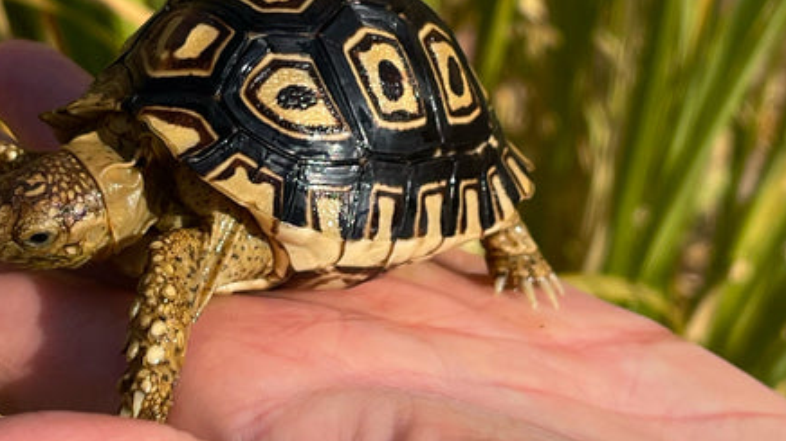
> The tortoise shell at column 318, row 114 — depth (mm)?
~186 mm
